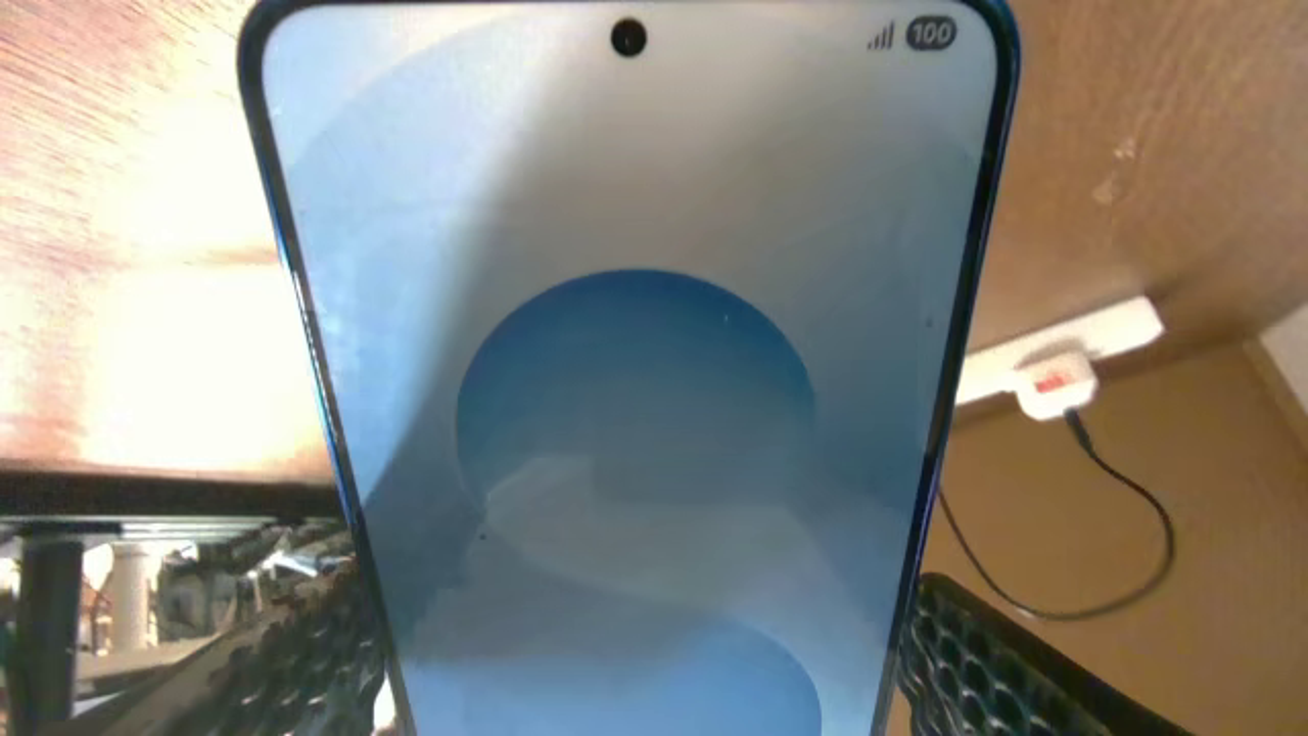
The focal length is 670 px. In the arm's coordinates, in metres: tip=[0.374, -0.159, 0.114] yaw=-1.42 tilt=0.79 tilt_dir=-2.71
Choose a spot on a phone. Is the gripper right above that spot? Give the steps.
Phone: pixel (634, 203)
Where the gripper would land: (648, 604)
Offset right in the image ≈ 0.008 m, after correcting for the viewing angle (in raw pixels, the point is left of the landing spot)
Offset up in the image ≈ 0.042 m
Image right, in the arm's axes = (cos(yaw), sin(yaw)) = (cos(-1.42), sin(-1.42)) = (0.150, -0.989)
Image up, in the arm's axes = (-sin(yaw), cos(yaw)) = (0.989, 0.150)
Move = offset right × image right + offset up × image up = 0.008 × (0.150, -0.989) + 0.042 × (0.989, 0.150) = (0.043, -0.002) m
Goal = tip + move = (0.374, -0.159) + (0.043, -0.002) = (0.417, -0.161) m
Distance to move = √(0.043² + (-0.002)²) = 0.043 m
Lined up (within 0.02 m)? 0.043 ≥ 0.02, so no
